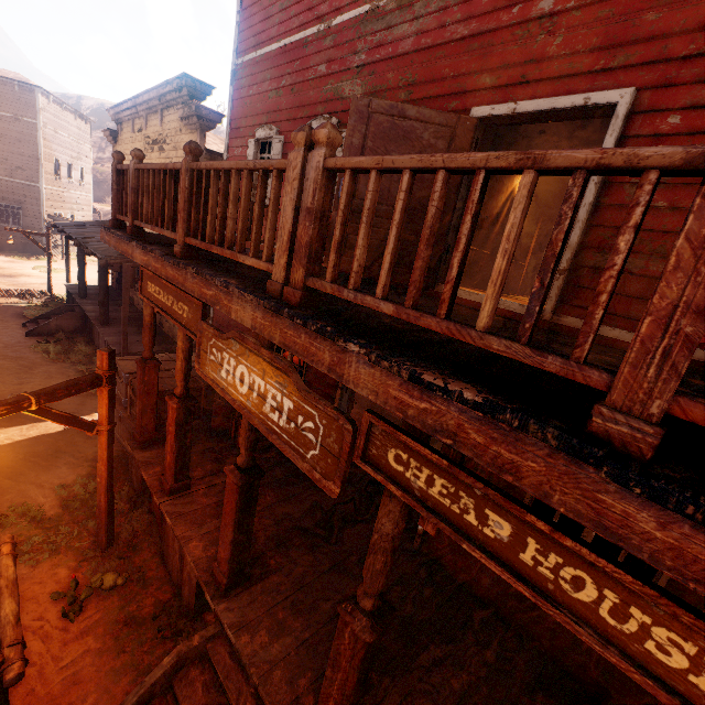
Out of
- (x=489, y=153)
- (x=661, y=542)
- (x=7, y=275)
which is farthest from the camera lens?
(x=7, y=275)

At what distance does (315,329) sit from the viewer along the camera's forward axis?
2016 mm

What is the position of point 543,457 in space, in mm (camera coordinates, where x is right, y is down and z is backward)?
(669, 368, -1233)

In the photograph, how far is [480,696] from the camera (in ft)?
12.6

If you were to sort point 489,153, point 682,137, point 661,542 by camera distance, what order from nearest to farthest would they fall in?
point 661,542, point 489,153, point 682,137

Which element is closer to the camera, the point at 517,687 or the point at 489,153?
the point at 489,153

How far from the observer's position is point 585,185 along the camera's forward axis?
1.27 metres

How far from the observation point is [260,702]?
3555mm

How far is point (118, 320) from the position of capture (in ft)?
43.6

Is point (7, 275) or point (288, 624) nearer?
point (288, 624)

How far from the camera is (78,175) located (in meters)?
29.7

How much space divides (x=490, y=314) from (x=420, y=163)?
79 centimetres

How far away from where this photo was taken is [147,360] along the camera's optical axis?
20.9ft

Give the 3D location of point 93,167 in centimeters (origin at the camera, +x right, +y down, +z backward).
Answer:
(-3657, -2601, -4969)

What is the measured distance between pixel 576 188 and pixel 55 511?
8.39 m

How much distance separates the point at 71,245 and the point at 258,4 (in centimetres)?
3114

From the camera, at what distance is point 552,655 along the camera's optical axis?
172 inches

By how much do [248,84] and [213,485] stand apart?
29.2ft

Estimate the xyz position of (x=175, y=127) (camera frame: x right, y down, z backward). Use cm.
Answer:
(-562, -716, -1120)

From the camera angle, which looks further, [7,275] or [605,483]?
[7,275]

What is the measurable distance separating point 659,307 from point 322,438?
5.40 feet

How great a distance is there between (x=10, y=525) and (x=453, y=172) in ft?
26.6

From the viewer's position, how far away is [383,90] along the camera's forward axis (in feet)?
18.4
